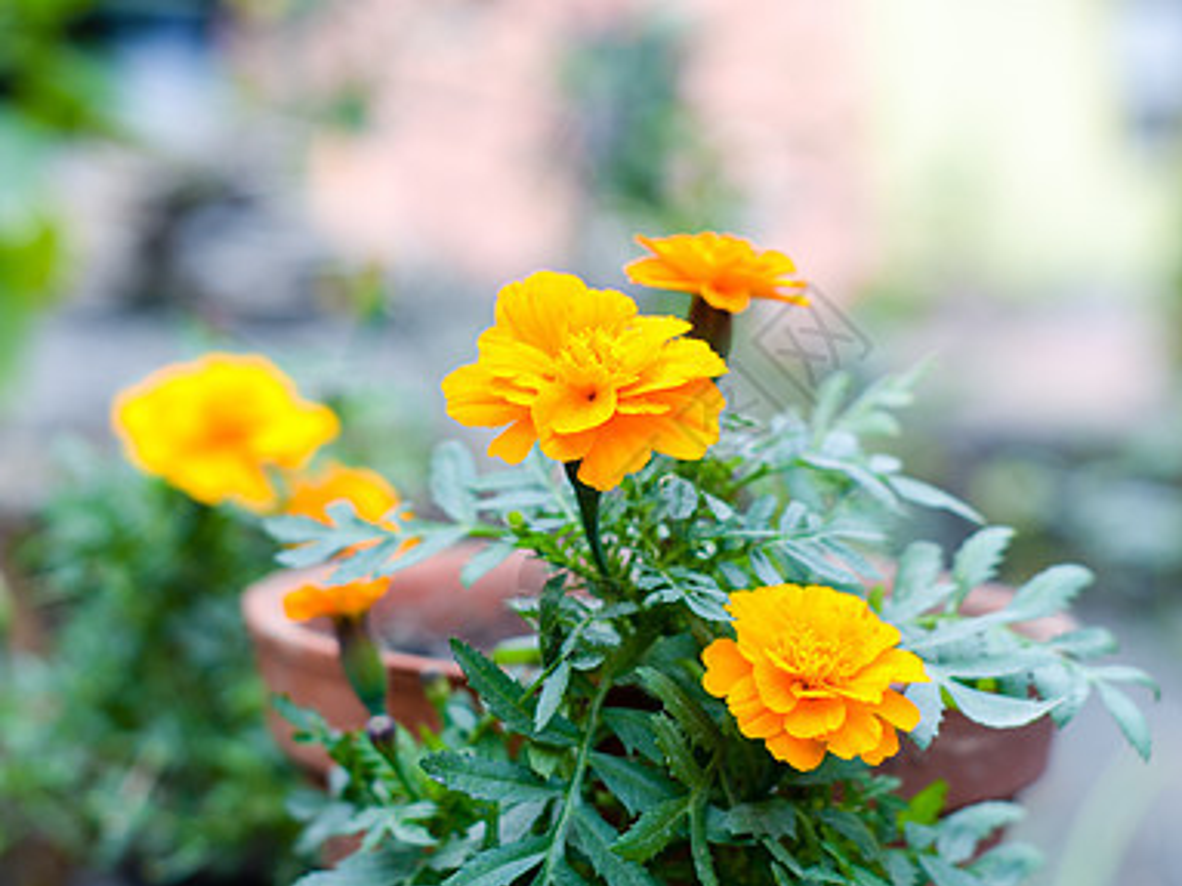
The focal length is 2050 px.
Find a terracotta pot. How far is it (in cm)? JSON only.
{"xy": [399, 634], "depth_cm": 53.6}
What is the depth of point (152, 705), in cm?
61.2
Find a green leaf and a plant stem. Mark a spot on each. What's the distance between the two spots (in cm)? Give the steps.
Green leaf: pixel (486, 779), depth ≈ 35.6 cm
Plant stem: pixel (587, 514), depth ≈ 35.8 cm
Difference across the image ≈ 4.9 cm
Depth difference = 35.8 − 35.6 = 0.2 cm
Distance = √(difference across the image² + depth difference²) = √(4.9² + 0.2²) = 4.9 cm
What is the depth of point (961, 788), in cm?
42.2
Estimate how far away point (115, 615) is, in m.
0.603
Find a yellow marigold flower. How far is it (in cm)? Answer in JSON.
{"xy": [587, 381], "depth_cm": 34.6}
